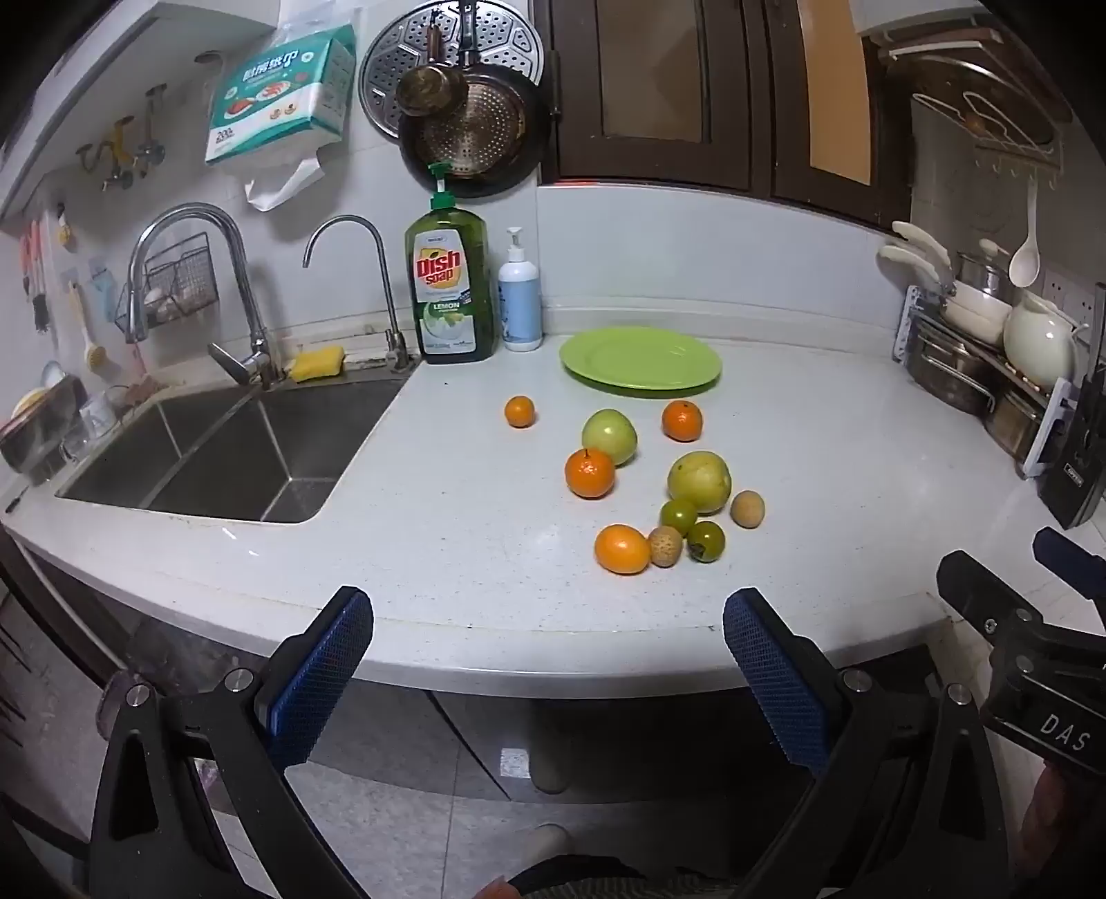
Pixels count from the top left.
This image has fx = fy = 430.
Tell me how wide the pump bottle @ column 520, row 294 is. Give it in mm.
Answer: Looks like 61 millimeters.
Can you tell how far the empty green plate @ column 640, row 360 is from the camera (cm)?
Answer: Close to 57.5 centimeters.
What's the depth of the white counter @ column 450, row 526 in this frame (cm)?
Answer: Close to 33.2 centimeters.
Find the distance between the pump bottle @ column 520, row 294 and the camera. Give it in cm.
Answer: Approximately 57.0 centimeters.
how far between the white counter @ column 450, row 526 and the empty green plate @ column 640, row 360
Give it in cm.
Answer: I'd say 37.7 centimeters.
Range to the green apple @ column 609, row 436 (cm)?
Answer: Looks like 36.1 centimeters.
